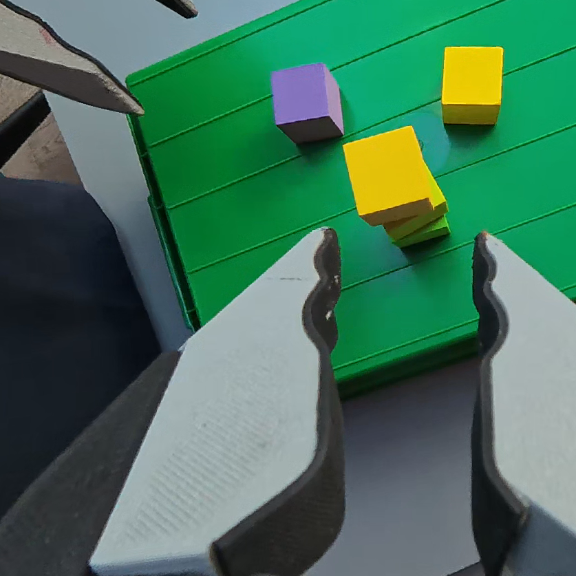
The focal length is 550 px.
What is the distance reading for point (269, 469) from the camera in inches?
2.96

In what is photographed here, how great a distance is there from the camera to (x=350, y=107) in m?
0.269

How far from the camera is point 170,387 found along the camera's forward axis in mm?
93

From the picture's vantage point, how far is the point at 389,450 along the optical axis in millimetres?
353

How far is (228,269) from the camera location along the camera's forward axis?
0.939ft
